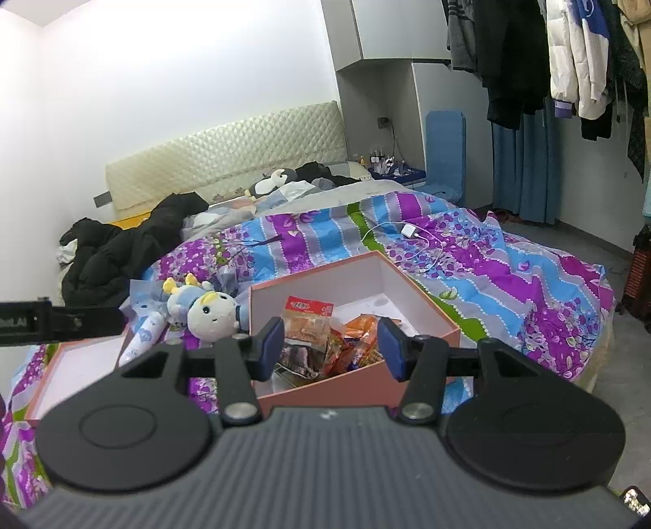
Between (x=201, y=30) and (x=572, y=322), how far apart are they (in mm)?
2637

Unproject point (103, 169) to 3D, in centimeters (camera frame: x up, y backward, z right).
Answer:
(63.9, -179.2, -176.1)

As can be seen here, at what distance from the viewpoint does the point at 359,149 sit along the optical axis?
2310 millimetres

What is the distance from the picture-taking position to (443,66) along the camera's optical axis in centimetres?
179.1

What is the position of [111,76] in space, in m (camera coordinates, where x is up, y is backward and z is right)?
(1.347, -1.559, -1.675)

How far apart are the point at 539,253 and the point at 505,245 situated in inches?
4.16

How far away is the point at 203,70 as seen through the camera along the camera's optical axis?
1.801 meters

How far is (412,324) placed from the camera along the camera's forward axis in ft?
1.975

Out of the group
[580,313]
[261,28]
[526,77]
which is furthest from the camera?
[261,28]

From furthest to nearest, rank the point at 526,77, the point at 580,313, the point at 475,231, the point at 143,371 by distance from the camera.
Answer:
1. the point at 526,77
2. the point at 475,231
3. the point at 580,313
4. the point at 143,371

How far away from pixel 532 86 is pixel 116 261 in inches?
76.59

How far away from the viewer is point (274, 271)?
933 mm

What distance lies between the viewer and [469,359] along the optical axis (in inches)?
3.23

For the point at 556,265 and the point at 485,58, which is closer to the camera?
the point at 556,265

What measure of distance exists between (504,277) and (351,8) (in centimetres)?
182.5

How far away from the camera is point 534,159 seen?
1.861 meters

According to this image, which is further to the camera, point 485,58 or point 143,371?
point 485,58

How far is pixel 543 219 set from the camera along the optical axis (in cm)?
199.1

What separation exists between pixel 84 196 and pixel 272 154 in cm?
160.4

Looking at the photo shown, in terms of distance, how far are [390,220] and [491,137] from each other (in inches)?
71.60

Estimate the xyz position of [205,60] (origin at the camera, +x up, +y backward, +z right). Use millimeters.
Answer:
(1425, -1774, -924)

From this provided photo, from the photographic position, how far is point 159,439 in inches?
1.64
